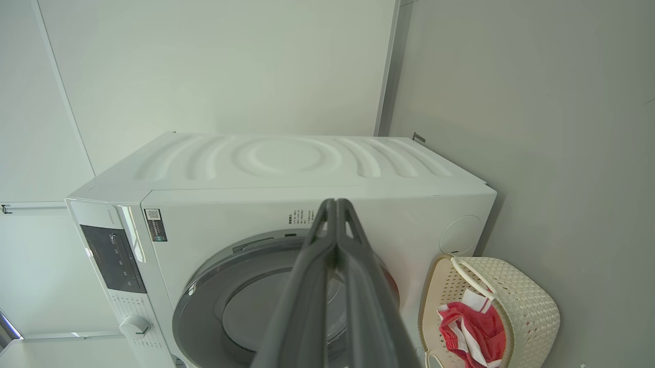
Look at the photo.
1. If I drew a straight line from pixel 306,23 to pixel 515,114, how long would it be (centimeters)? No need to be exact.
Around 56 cm, point to point.
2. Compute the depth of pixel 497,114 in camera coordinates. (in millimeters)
The camera is 436 mm from pixel 497,114.
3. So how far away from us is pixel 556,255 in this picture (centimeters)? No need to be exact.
I'd say 35 cm.
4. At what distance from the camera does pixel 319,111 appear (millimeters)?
Roughly 792 mm from the viewpoint.
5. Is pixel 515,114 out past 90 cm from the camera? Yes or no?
No.
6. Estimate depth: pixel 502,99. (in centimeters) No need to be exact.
Around 42 cm.
